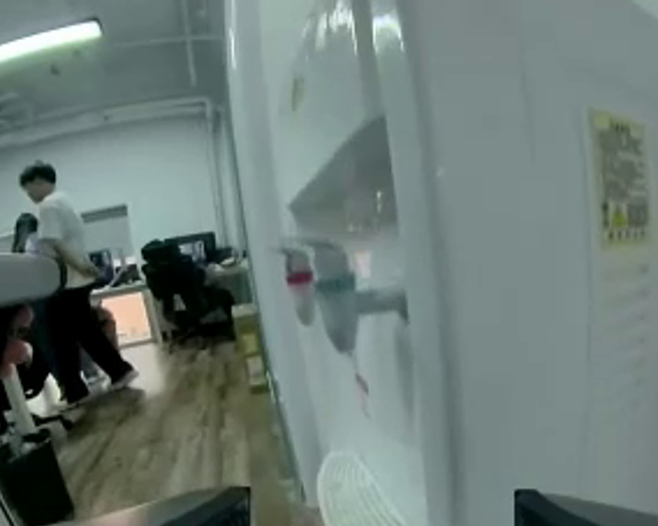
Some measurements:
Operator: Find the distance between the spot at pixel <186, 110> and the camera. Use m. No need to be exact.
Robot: Around 4.3 m
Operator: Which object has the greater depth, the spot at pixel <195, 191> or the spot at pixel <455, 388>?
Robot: The spot at pixel <195, 191>
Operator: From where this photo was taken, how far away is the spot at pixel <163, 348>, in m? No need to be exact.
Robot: Around 3.7 m
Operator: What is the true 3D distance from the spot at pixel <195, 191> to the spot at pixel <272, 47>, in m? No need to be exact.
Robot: Around 3.9 m
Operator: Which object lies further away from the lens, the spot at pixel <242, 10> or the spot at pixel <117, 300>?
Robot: The spot at pixel <117, 300>
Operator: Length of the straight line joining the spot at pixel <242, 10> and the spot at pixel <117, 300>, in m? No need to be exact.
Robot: Around 4.1 m
